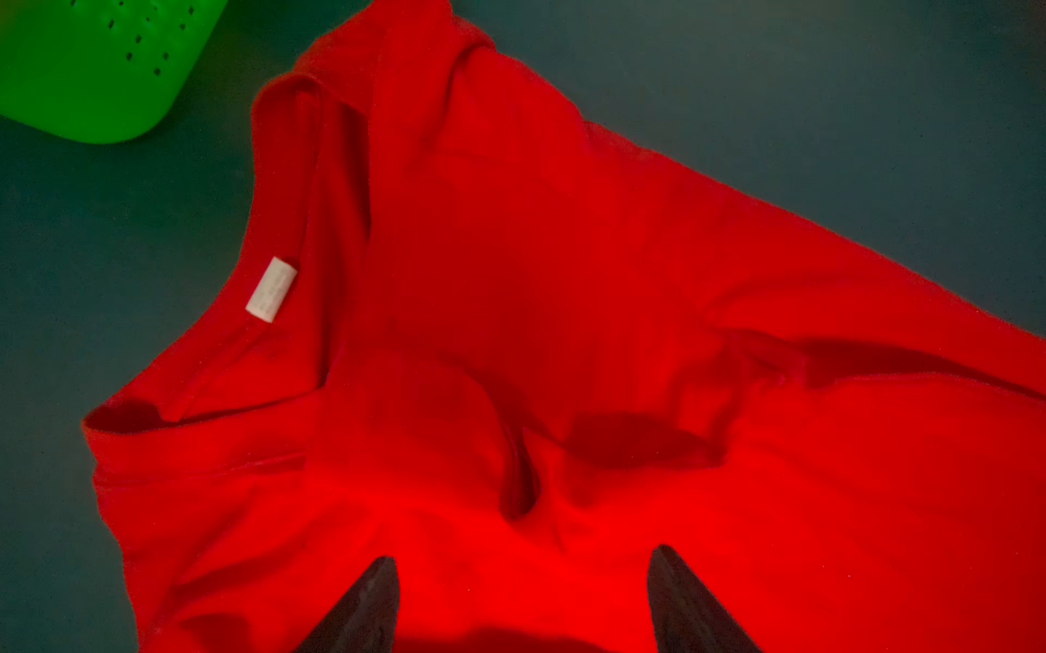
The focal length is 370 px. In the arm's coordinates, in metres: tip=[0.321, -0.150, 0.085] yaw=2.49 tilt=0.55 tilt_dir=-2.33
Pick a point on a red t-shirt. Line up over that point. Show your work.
Red t-shirt: at (572, 363)
Where the gripper would land: (505, 472)
Gap right in the picture ≈ 0.032 m
Gap up in the picture ≈ 0.045 m
Picture right, in the arm's axes = (cos(yaw), sin(yaw)) = (cos(2.49), sin(2.49)) = (-0.795, 0.606)
Picture up, in the arm's axes = (-sin(yaw), cos(yaw)) = (-0.606, -0.795)
Move = gap right × picture right + gap up × picture up = 0.032 × (-0.795, 0.606) + 0.045 × (-0.606, -0.795) = (-0.053, -0.016) m
Goal = tip + move = (0.321, -0.150) + (-0.053, -0.016) = (0.268, -0.166) m
Distance to move = √((-0.053)² + (-0.016)²) = 0.055 m
Lined up already (within 0.02 m)? 0.055 ≥ 0.02, so no
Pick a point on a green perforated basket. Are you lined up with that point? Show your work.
Green perforated basket: at (96, 60)
Where the gripper would land: (505, 472)
Gap right in the picture ≈ -0.153 m
Gap up in the picture ≈ 0.153 m
Picture right, in the arm's axes = (cos(yaw), sin(yaw)) = (cos(2.49), sin(2.49)) = (-0.795, 0.606)
Picture up, in the arm's axes = (-sin(yaw), cos(yaw)) = (-0.606, -0.795)
Move = gap right × picture right + gap up × picture up = -0.153 × (-0.795, 0.606) + 0.153 × (-0.606, -0.795) = (0.029, -0.214) m
Goal = tip + move = (0.321, -0.150) + (0.029, -0.214) = (0.350, -0.364) m
Distance to move = √(0.029² + (-0.214)²) = 0.216 m
Lined up (within 0.02 m)? 0.216 ≥ 0.02, so no
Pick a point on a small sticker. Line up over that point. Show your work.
Small sticker: at (278, 277)
Where the gripper would land: (505, 472)
Gap right in the picture ≈ -0.103 m
Gap up in the picture ≈ 0.082 m
Picture right, in the arm's axes = (cos(yaw), sin(yaw)) = (cos(2.49), sin(2.49)) = (-0.795, 0.606)
Picture up, in the arm's axes = (-sin(yaw), cos(yaw)) = (-0.606, -0.795)
Move = gap right × picture right + gap up × picture up = -0.103 × (-0.795, 0.606) + 0.082 × (-0.606, -0.795) = (0.032, -0.128) m
Goal = tip + move = (0.321, -0.150) + (0.032, -0.128) = (0.353, -0.278) m
Distance to move = √(0.032² + (-0.128)²) = 0.132 m
Lined up already (within 0.02 m)? 0.132 ≥ 0.02, so no
